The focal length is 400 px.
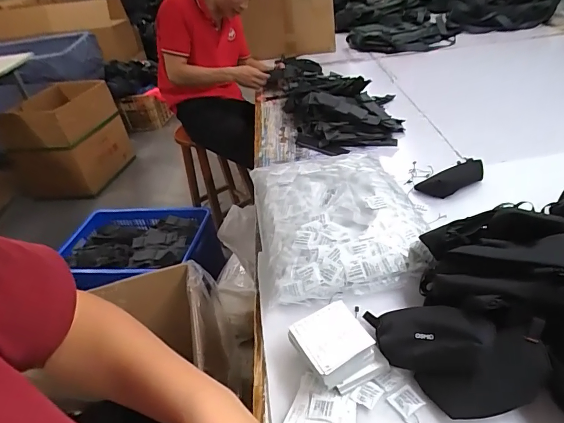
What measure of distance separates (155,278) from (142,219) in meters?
0.94

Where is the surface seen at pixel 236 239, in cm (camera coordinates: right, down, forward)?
(-16.6, 10.4, 148.9)

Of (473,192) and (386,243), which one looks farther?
(473,192)

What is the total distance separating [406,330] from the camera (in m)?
0.60

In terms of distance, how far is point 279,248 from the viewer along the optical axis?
0.81m

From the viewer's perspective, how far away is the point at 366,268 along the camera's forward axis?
2.420 ft

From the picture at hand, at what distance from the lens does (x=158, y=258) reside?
65.79 inches

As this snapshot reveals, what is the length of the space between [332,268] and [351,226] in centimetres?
10.9

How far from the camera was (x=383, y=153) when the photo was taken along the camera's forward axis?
1.30 meters

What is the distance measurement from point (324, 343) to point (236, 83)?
1412mm

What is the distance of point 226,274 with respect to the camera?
159.8 centimetres

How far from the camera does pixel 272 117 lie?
60.96 inches

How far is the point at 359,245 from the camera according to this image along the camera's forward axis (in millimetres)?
755

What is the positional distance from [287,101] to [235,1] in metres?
0.52

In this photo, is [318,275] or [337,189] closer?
[318,275]

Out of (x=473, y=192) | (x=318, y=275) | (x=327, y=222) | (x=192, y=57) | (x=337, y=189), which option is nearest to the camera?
(x=318, y=275)

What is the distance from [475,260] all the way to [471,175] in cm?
49.2

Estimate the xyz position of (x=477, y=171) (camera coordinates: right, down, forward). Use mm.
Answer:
(530, -108, 1034)

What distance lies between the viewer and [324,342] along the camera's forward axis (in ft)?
1.99

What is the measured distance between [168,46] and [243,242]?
35.16 inches

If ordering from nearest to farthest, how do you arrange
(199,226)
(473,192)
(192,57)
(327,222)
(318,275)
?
1. (318,275)
2. (327,222)
3. (473,192)
4. (192,57)
5. (199,226)

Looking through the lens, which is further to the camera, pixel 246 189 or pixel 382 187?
pixel 246 189

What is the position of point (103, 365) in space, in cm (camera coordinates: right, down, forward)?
(-13.4, 11.6, 31.1)
